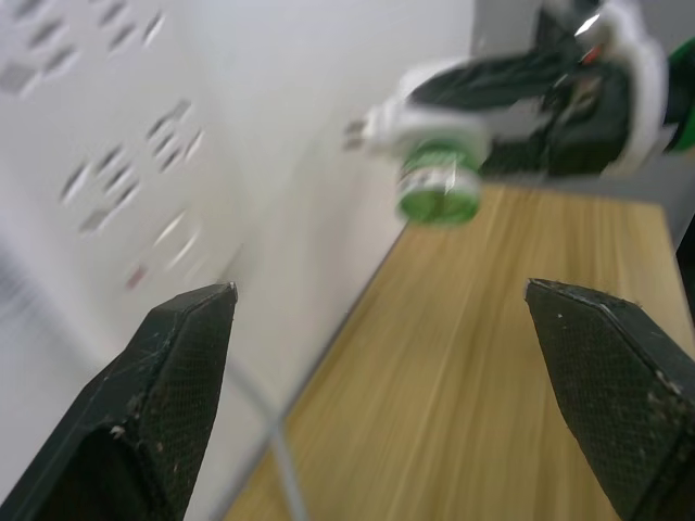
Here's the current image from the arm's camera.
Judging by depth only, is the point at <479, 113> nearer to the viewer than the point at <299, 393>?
Yes
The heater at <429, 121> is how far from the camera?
20.5 centimetres
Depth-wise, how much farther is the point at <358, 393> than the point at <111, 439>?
30.9 centimetres
